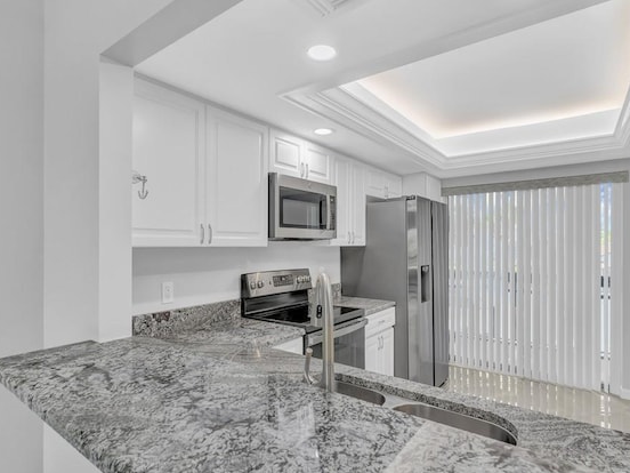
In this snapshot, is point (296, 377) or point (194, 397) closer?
point (194, 397)

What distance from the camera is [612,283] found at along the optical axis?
3603mm

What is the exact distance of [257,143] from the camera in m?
2.45

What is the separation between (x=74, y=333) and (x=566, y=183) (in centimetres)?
427

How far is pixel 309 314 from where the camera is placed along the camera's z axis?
2.82m

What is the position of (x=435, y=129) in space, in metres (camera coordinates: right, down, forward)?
(1.17, -1.03, 3.67)

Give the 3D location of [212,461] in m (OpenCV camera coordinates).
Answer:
(-0.15, 0.33, 0.54)

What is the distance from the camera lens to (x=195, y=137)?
2.06 metres

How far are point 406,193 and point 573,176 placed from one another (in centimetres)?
164

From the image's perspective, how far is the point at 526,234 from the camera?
3990 mm

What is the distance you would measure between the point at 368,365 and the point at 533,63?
236 cm

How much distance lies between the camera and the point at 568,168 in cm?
380

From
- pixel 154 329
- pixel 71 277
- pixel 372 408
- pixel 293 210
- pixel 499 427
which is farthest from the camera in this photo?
pixel 293 210

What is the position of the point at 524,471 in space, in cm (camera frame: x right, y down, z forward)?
(29, 32, 51)

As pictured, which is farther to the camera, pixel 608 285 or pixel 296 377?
pixel 608 285

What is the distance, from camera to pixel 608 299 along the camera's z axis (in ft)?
11.9

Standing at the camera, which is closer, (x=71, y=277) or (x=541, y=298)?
(x=71, y=277)

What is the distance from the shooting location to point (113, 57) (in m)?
1.26

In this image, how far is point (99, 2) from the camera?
123 centimetres

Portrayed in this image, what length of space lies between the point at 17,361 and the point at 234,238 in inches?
51.7

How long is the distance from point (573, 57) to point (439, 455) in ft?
8.58

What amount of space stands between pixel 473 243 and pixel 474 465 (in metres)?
4.13

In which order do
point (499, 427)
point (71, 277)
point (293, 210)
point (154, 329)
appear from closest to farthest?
1. point (499, 427)
2. point (71, 277)
3. point (154, 329)
4. point (293, 210)
